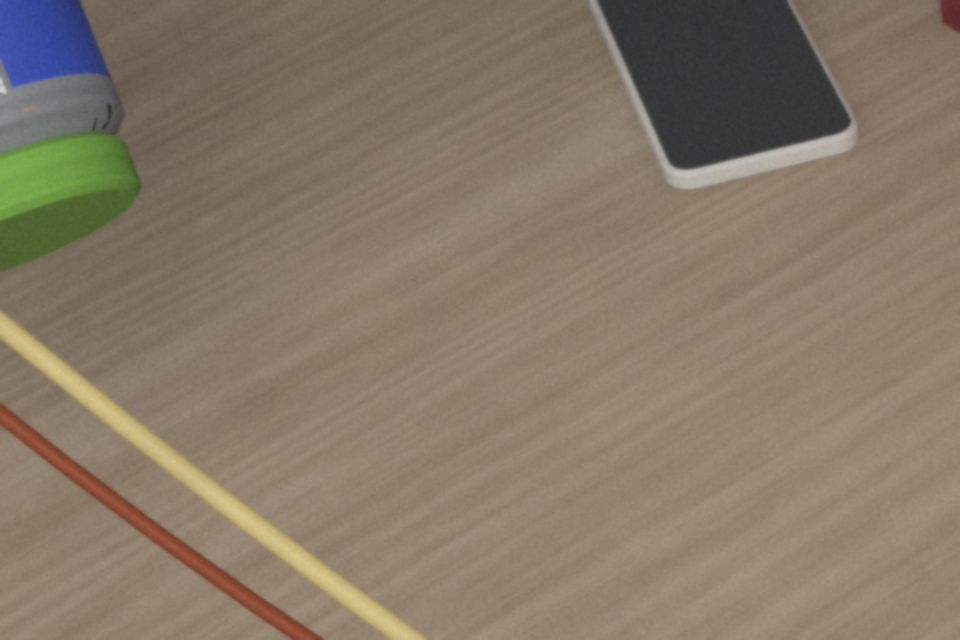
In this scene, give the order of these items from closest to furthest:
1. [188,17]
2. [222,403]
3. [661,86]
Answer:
[222,403] → [661,86] → [188,17]

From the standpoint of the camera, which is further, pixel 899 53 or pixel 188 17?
pixel 188 17

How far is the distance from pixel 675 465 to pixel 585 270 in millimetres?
111

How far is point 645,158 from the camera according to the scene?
3.819 feet

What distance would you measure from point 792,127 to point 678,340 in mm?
111

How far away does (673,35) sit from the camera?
121.0 centimetres

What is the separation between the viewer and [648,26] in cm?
121.7

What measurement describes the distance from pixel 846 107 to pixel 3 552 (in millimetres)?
330

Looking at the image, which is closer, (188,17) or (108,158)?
(108,158)

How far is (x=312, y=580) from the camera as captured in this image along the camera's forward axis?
0.637 metres

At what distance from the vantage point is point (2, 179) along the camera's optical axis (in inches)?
30.63

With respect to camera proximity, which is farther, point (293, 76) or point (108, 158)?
point (293, 76)

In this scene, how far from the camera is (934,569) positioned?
0.970 m

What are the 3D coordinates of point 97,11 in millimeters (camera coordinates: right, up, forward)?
(-149, 120, 1307)

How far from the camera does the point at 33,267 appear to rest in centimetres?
117.1

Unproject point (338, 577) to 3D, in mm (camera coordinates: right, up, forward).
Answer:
(-27, -49, 636)

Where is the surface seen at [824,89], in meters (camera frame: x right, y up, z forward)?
(0.120, 0.080, 1.166)

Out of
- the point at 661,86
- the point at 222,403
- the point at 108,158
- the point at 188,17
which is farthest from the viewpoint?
the point at 188,17

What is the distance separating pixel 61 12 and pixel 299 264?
0.354 m

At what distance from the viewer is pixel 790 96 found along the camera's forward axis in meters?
1.165

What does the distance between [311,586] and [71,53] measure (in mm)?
262

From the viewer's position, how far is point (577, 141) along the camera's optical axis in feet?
3.869
